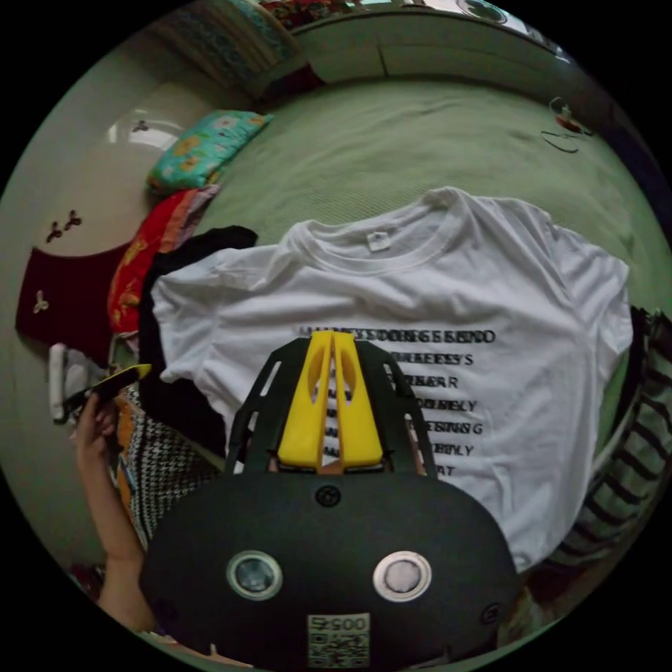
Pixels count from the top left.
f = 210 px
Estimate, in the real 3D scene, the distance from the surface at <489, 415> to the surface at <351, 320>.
~205 mm
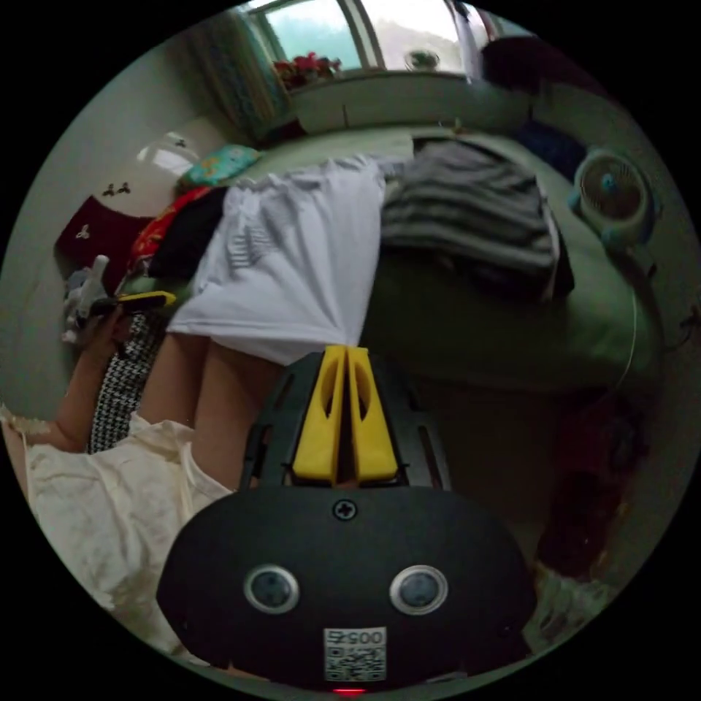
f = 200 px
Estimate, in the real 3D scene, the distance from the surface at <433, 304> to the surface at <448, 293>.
~28 mm
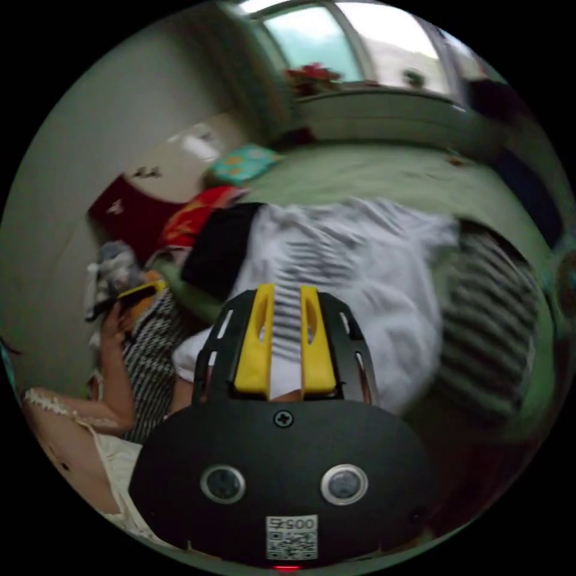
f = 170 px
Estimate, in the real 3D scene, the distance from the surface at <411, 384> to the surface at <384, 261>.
~294 mm
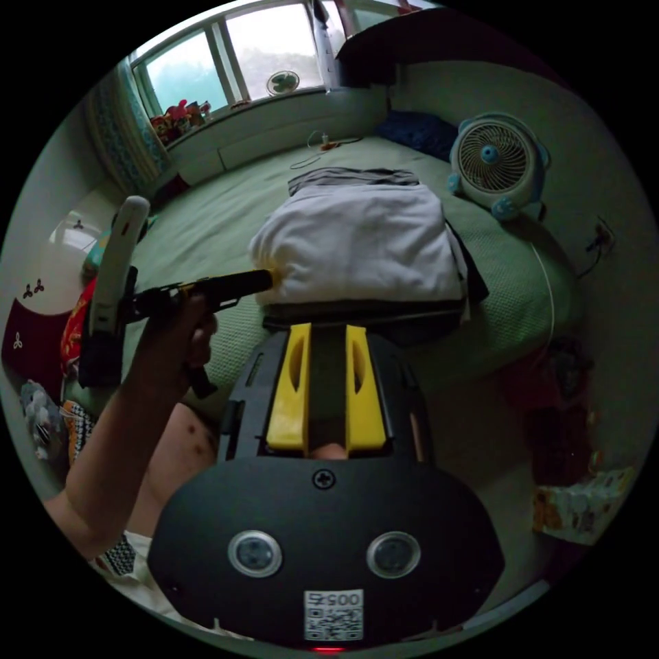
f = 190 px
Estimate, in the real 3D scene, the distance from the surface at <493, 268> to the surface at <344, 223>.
~305 mm
